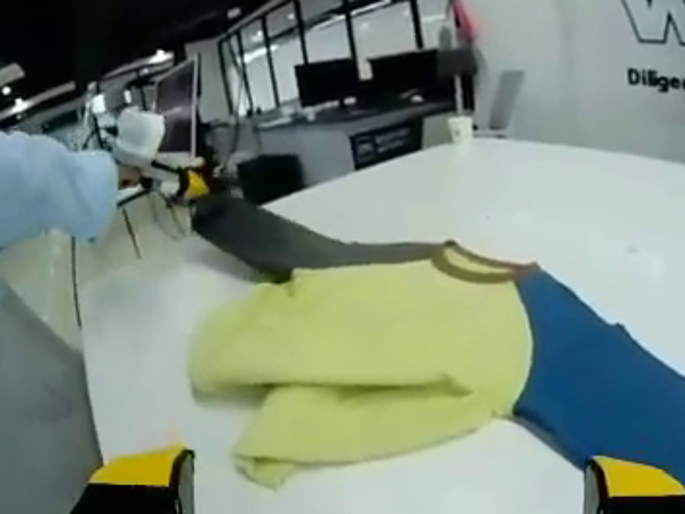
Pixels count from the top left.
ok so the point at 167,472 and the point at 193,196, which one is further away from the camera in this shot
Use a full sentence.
Comparing the point at 193,196 and the point at 167,472, the more distant object is the point at 193,196.
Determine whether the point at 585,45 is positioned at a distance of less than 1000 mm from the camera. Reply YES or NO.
NO
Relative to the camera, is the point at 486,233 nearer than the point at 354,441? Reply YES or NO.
NO
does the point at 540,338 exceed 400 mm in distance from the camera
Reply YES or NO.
NO
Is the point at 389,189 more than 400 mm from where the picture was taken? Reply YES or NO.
YES
